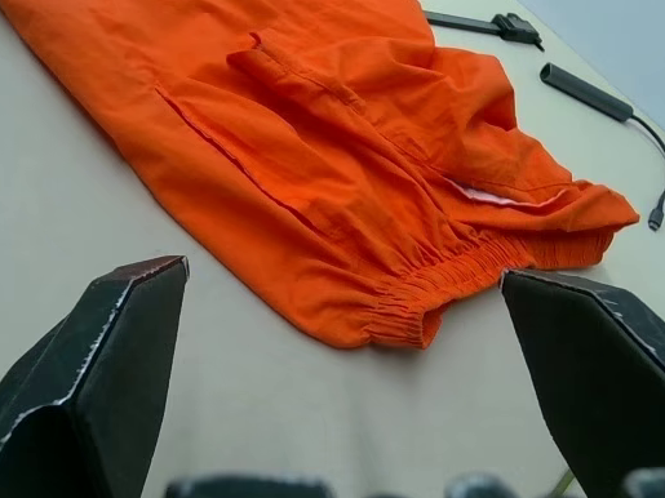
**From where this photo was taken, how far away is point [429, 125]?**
33.4 centimetres

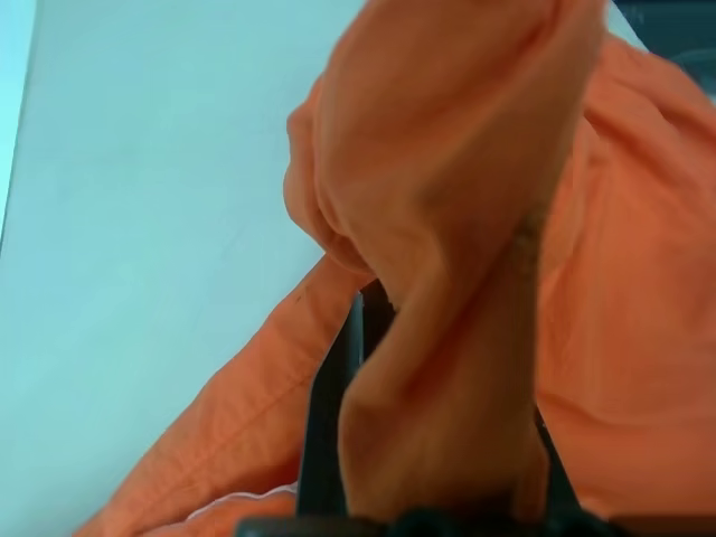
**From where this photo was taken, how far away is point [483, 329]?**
7.6 centimetres

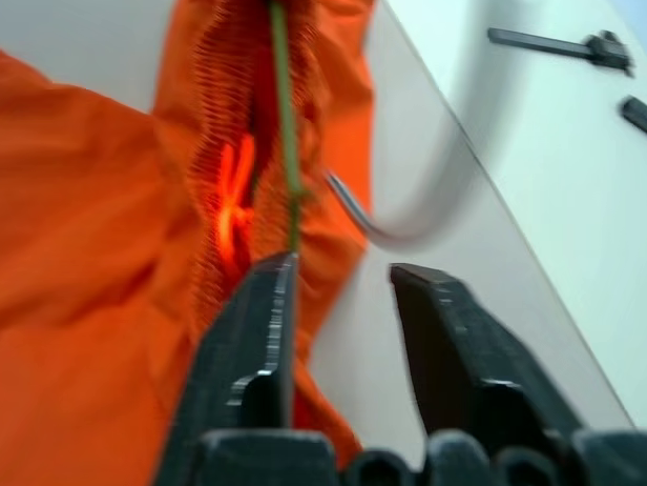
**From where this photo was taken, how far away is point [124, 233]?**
22.2 centimetres

